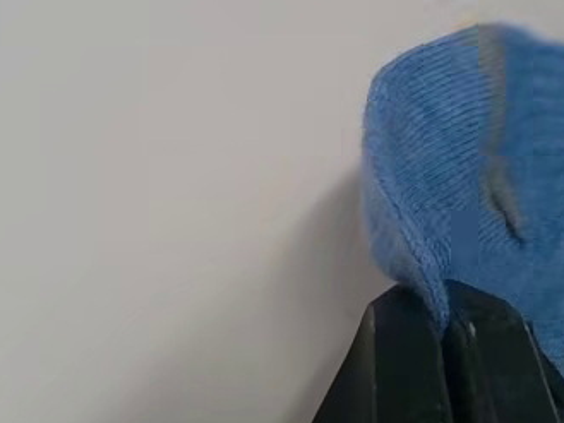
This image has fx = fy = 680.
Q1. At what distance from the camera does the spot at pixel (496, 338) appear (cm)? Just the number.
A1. 7.1

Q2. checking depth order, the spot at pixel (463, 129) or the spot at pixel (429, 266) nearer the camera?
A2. spot at pixel (429, 266)

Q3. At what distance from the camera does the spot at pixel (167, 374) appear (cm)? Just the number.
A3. 11.3

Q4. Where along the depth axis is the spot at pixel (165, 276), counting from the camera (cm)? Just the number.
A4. 12.4

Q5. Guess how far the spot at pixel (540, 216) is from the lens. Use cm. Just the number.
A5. 11.3

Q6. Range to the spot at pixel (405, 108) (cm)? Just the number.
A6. 11.0

